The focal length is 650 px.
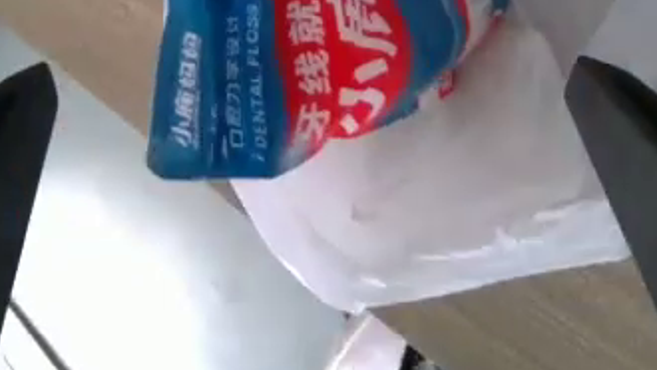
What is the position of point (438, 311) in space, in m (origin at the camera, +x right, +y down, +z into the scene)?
(0.053, 0.060, 0.331)

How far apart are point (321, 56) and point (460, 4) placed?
3.21 inches

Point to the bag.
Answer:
(458, 219)

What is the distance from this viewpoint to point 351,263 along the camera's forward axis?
0.265m

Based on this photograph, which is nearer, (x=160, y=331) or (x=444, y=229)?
(x=444, y=229)

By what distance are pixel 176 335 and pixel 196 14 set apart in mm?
1606

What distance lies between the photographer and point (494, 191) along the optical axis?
27.3 centimetres

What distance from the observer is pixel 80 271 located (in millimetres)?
1930

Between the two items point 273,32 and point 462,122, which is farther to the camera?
point 462,122

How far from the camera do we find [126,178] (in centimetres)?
176.0

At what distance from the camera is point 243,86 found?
0.198 meters

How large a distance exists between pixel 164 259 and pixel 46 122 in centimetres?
163.9

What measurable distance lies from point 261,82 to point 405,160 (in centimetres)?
11.2

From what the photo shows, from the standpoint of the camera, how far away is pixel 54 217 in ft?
6.518

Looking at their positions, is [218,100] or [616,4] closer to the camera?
[218,100]

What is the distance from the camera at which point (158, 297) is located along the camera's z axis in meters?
1.725

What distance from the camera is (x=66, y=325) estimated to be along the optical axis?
200.0cm

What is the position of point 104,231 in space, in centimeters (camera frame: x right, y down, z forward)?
(-64.3, 13.4, 183.6)
